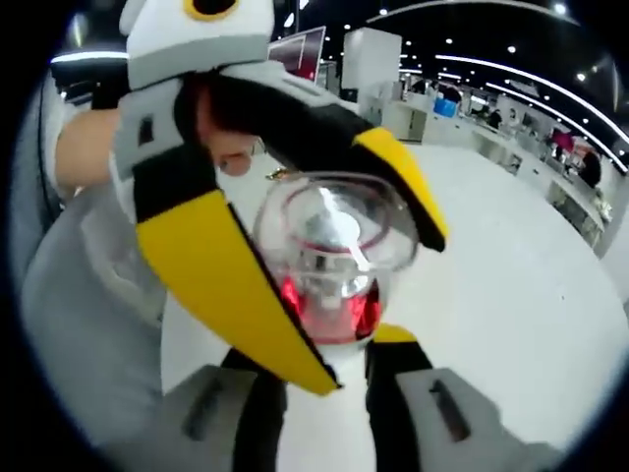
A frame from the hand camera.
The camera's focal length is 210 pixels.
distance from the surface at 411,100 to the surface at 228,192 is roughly 144.1 inches
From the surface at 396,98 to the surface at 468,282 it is 169.3 inches.
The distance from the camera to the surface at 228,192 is 15.5 inches.
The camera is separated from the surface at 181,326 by 6.7 inches.
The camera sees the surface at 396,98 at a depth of 131.1 inches.
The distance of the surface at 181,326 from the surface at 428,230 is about 9.7 inches.
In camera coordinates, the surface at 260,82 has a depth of 2.9 inches.
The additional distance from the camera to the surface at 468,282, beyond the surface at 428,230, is 6.4 inches.
